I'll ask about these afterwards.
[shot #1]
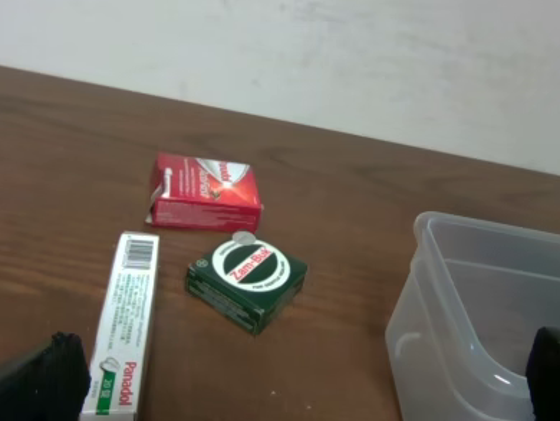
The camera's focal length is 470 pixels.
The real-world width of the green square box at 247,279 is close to 6.4 cm.
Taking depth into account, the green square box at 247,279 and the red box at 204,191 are 9.8 cm apart.
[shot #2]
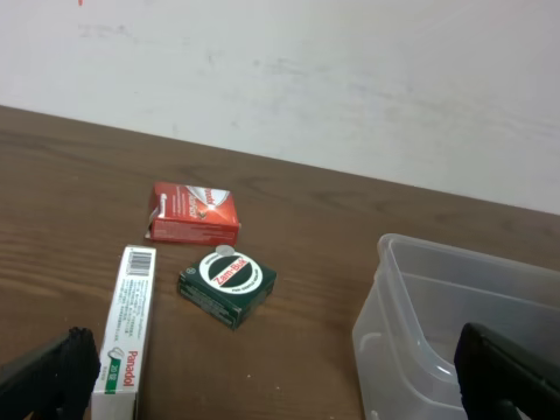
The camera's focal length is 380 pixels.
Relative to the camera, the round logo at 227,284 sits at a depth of 32.0 cm.
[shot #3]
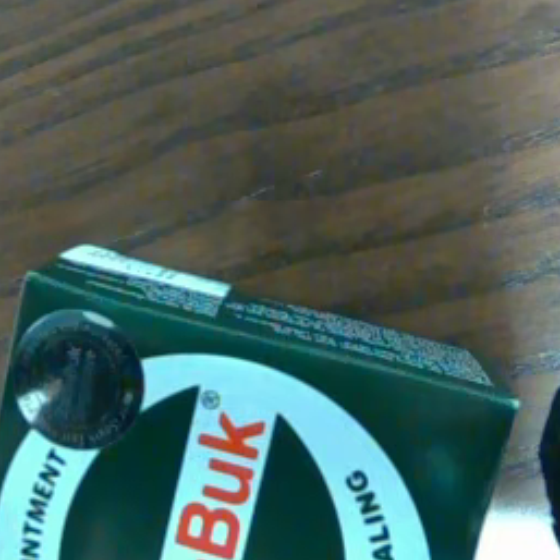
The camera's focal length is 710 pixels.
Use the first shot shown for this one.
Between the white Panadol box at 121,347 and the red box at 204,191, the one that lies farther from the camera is the red box.
